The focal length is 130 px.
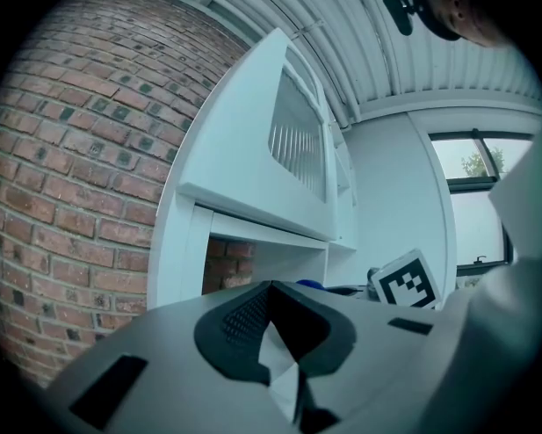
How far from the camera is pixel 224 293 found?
0.08 m

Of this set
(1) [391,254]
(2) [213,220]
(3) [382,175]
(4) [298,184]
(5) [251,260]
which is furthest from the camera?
(3) [382,175]

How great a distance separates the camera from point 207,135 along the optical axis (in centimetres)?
7.5

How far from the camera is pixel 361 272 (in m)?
0.82

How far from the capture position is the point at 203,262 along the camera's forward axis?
0.08m

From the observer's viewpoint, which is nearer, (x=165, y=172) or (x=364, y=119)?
(x=165, y=172)

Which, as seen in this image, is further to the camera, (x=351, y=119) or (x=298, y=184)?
(x=351, y=119)

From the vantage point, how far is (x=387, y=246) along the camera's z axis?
0.82m

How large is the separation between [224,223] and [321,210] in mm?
164

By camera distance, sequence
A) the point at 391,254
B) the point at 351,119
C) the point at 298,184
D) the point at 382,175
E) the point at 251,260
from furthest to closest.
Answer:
the point at 351,119 → the point at 382,175 → the point at 391,254 → the point at 251,260 → the point at 298,184

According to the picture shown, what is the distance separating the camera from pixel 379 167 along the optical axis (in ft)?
3.22

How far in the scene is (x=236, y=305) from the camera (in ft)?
0.22

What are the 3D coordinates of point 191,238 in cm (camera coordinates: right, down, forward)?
(-5.3, 1.4, 7.9)

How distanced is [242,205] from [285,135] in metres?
0.12

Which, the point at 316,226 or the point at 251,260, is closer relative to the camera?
the point at 316,226

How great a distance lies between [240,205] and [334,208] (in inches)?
9.29

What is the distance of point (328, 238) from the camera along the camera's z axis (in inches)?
9.71

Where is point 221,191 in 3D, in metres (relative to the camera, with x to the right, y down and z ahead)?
(-0.032, -0.017, 0.082)

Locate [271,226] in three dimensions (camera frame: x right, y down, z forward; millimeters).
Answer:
(0, 10, 142)

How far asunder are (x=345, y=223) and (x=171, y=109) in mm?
839

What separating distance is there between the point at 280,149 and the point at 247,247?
0.41 meters

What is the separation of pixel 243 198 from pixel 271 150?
68mm

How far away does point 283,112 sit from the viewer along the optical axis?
0.16 metres
